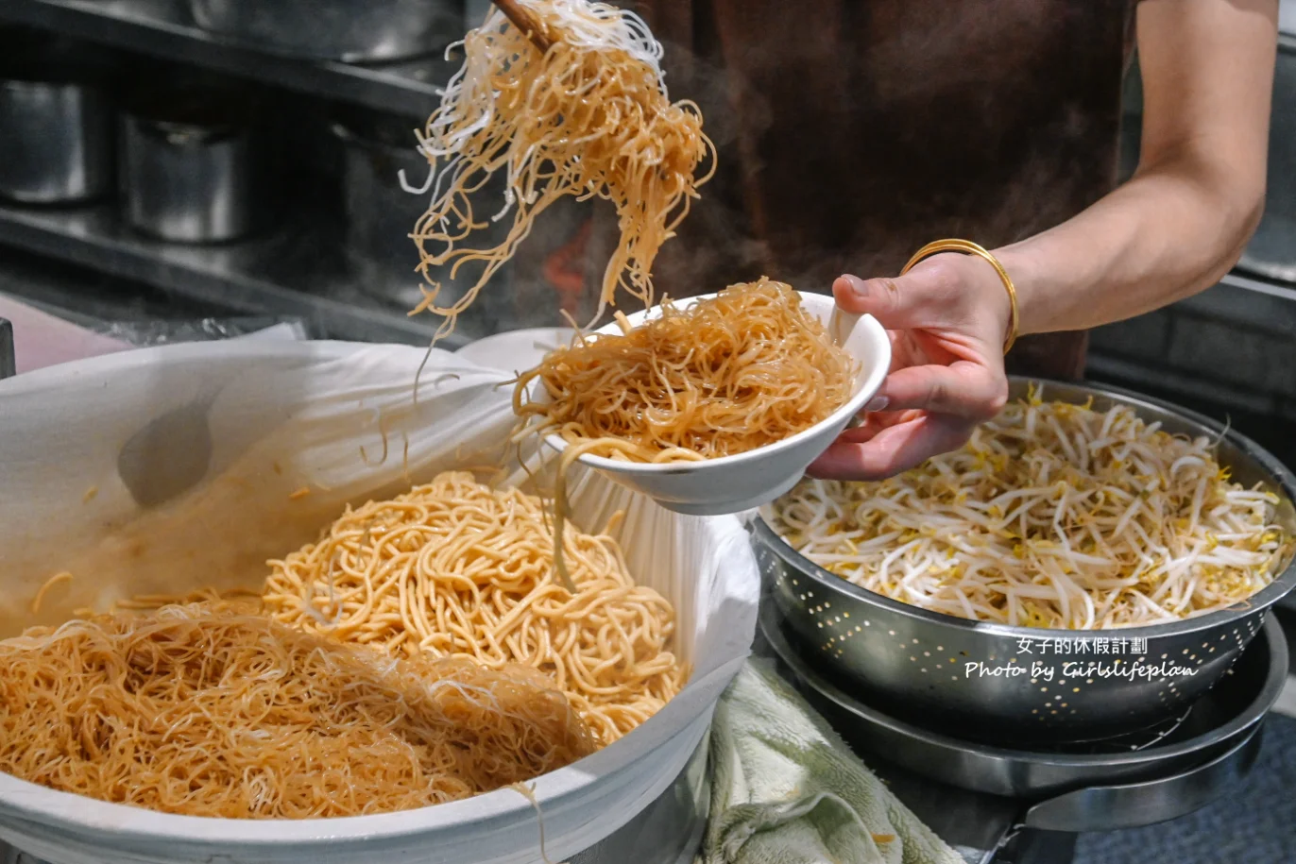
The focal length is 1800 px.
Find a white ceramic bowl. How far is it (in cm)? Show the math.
Pixel: (765, 460)
Edges: (638, 491), (889, 356)
Apparent span = sqrt((889 - 638)^2 + (491 - 356)^2) = 285 px
Real span: about 10.9 cm
Depth = focal length * real span / apparent span = 1800 * 10.9 / 285 = 68.8 cm
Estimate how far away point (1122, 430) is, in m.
0.917
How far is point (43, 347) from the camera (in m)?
1.013
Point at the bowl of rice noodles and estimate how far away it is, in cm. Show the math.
Pixel: (709, 396)
Edges: (528, 427), (888, 362)
Apparent span = sqrt((888 - 528)^2 + (427 - 362)^2) = 366 px
Real span: about 14.8 cm
Depth = focal length * real span / apparent span = 1800 * 14.8 / 366 = 72.8 cm
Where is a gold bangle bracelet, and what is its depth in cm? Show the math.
Pixel: (980, 254)
Edges: (936, 241), (1019, 321)
Apparent span = sqrt((1019 - 936)^2 + (321 - 241)^2) = 115 px
Real span: about 5.1 cm
Depth = focal length * real span / apparent span = 1800 * 5.1 / 115 = 79.8 cm
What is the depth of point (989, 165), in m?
0.956
